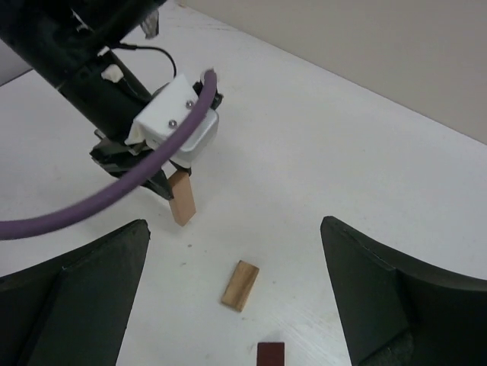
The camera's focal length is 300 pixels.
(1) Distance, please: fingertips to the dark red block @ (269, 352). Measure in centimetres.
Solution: 27.5 centimetres
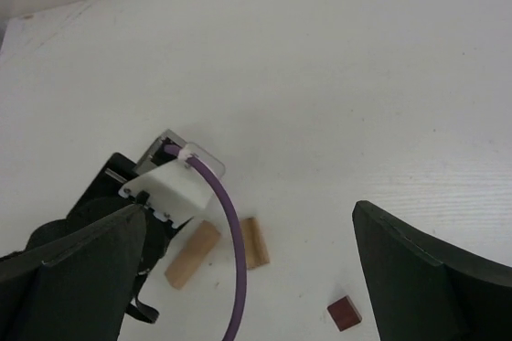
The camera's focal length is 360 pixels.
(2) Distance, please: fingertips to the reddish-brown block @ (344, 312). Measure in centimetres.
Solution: 30.3 centimetres
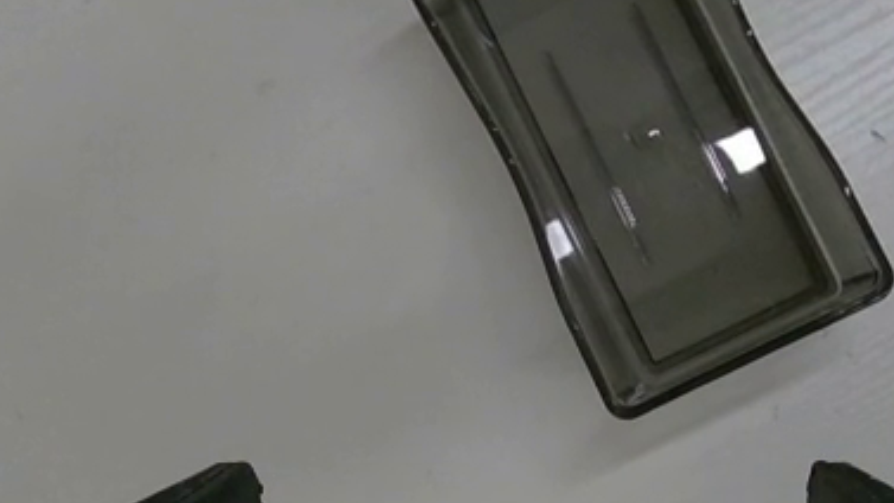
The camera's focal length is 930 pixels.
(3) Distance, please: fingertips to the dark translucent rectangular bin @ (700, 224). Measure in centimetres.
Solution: 17.2 centimetres
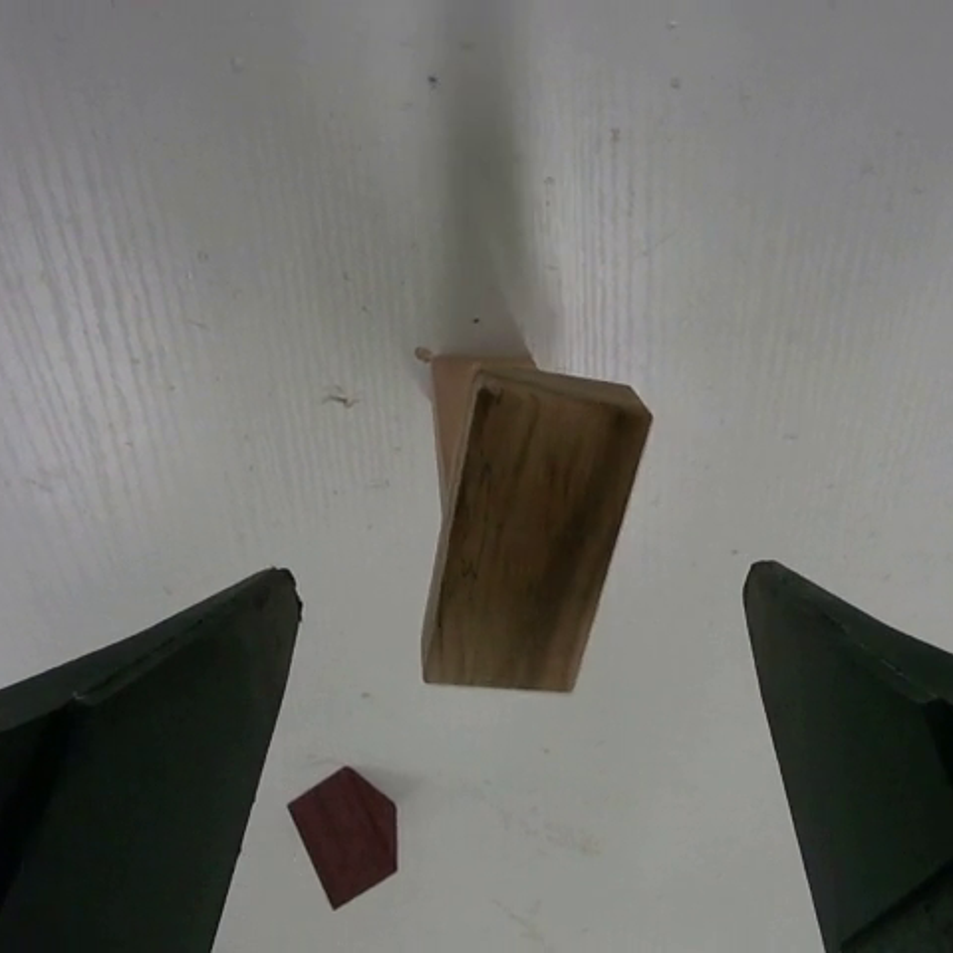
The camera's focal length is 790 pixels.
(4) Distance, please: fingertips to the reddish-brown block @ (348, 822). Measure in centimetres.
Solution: 18.2 centimetres
